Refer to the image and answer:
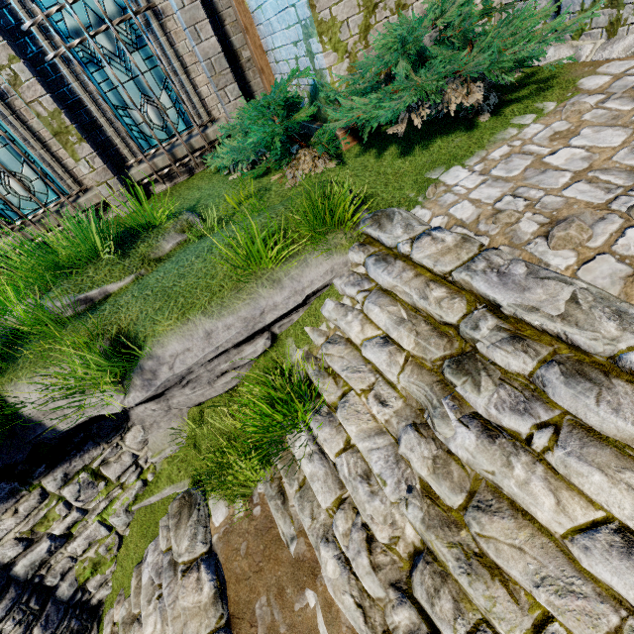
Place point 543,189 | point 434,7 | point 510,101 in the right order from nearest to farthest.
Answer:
point 543,189 → point 434,7 → point 510,101

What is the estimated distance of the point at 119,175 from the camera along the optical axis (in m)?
6.57

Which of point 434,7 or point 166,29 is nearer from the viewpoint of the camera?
point 434,7

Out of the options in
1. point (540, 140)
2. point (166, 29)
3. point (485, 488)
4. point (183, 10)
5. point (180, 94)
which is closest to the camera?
point (485, 488)

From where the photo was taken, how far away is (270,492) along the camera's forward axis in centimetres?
385

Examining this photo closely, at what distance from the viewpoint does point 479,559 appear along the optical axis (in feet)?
7.39

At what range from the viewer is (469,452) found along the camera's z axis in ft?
7.84

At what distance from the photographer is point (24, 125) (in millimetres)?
5707

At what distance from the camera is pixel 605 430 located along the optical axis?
1918mm

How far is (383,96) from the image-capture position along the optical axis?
3.56m

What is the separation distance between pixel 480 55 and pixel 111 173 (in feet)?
21.3

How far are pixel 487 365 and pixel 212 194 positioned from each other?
538cm

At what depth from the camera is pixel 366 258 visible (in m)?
3.75

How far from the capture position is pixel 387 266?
3.53 m

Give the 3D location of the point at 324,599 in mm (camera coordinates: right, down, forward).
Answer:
(71, 2694, 3020)

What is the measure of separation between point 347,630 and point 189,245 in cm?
494

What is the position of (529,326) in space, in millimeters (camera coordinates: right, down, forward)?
(1626, 72, 2426)

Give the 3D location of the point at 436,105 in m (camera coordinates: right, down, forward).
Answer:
(1.35, -2.40, 3.59)

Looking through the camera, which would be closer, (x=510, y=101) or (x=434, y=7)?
(x=434, y=7)

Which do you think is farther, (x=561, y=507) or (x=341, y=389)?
(x=341, y=389)

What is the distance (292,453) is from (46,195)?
23.5 ft

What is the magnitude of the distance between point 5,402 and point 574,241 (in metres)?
6.22

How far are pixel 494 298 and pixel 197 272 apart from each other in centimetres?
332
